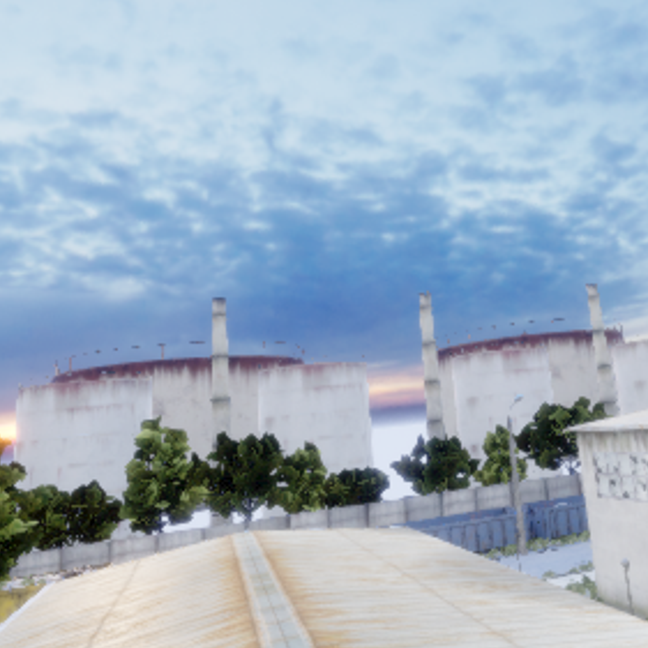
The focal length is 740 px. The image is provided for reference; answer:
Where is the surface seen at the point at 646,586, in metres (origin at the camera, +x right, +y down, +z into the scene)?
(13.82, 11.16, 30.44)

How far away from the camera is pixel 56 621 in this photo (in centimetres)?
2202

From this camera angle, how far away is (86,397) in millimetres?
86437

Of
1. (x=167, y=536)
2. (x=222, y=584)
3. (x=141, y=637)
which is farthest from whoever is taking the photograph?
(x=167, y=536)

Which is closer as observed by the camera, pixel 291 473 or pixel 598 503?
pixel 598 503

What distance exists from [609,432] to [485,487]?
28608 mm

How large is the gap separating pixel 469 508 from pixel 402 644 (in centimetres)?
4865

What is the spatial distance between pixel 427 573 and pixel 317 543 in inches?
300

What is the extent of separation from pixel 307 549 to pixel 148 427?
122ft

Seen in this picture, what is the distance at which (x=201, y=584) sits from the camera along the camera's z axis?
71.1 feet

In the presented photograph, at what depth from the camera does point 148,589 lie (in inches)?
916

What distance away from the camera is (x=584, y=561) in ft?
145

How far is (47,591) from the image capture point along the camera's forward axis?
28.5 m

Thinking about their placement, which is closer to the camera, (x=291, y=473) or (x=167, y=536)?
(x=167, y=536)

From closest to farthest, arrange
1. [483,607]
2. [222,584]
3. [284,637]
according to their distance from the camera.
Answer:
[284,637], [483,607], [222,584]

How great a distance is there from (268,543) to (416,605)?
39.4 feet

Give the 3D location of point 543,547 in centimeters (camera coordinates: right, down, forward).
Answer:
(1552, 1539, 5086)

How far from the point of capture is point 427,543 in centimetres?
2659

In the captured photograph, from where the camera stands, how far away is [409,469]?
6320 centimetres

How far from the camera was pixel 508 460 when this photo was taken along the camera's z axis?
64.7m

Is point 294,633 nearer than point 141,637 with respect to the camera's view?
Yes

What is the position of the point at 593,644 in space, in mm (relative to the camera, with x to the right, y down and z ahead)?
(4636, 5375, 12412)

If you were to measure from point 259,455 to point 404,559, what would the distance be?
3963cm
